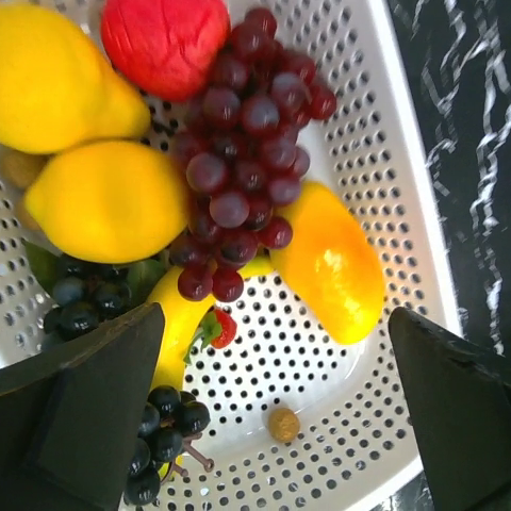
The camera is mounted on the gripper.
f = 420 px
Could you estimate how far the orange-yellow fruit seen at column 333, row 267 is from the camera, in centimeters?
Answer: 26.1cm
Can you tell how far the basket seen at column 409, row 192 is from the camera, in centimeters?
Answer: 24.6cm
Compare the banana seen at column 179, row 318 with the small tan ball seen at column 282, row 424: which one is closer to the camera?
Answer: The banana
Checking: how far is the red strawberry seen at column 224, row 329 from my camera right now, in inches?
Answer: 11.0in
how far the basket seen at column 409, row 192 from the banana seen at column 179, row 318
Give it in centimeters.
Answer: 15.6cm
